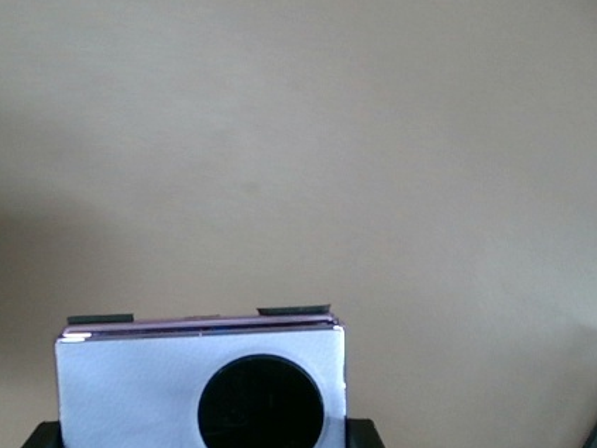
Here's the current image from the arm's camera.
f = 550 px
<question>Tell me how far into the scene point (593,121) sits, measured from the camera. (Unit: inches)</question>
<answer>17.9 in</answer>
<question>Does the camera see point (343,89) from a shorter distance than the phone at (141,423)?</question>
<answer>no</answer>
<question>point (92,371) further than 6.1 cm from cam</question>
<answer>yes</answer>
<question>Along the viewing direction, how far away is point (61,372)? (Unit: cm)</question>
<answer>13.2 cm</answer>
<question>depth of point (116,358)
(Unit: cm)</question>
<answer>13.3 cm</answer>
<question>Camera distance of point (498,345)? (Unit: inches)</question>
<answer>18.5 in</answer>
